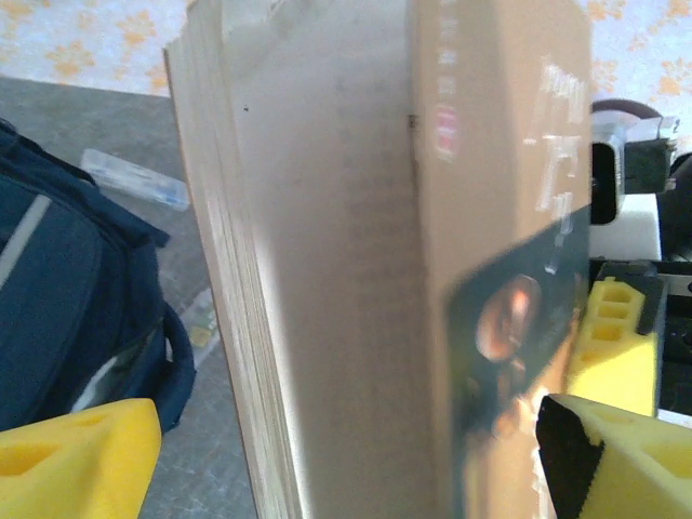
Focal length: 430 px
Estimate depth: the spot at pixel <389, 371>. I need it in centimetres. About 7.9 centimetres.
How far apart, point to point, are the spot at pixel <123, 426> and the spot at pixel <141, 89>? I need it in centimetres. About 69.3 centimetres.
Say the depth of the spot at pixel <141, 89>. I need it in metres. About 0.649 metres.
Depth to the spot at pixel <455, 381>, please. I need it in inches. About 3.3 inches.
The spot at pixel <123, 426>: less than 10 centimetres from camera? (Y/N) Y.
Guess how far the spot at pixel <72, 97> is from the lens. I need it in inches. About 21.5 inches.
